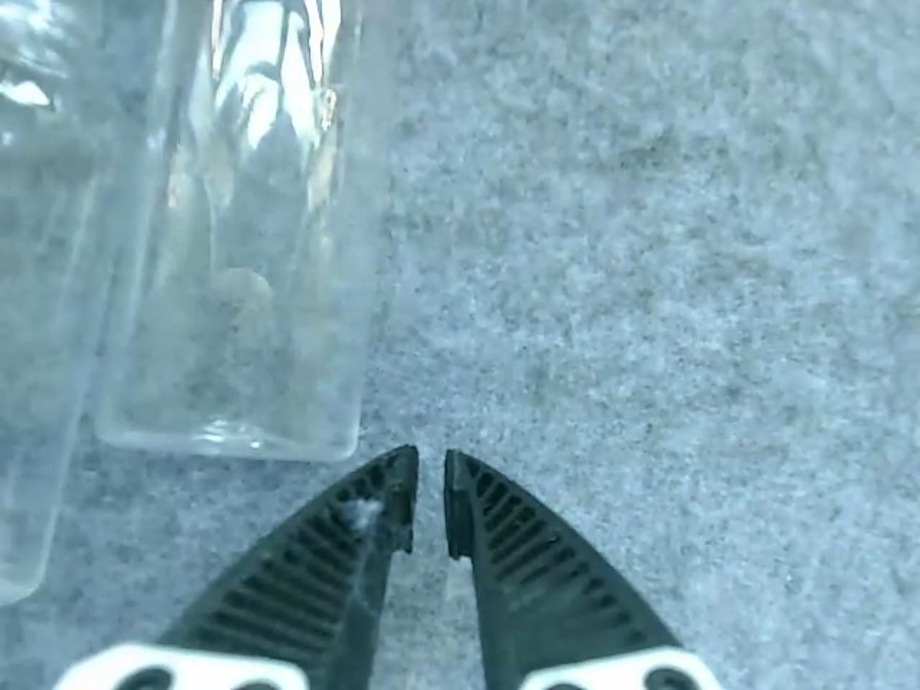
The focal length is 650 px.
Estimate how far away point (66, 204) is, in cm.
13.3
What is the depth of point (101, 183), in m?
0.13
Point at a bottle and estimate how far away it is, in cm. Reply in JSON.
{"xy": [237, 338], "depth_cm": 13.3}
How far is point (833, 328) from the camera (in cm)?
14.4
